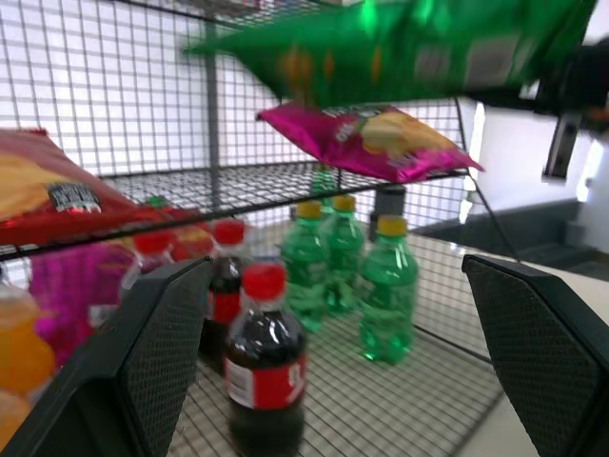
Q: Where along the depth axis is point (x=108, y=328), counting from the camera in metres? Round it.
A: 0.06 m
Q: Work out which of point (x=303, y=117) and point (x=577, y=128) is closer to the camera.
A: point (x=577, y=128)
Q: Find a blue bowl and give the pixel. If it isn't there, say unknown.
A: unknown
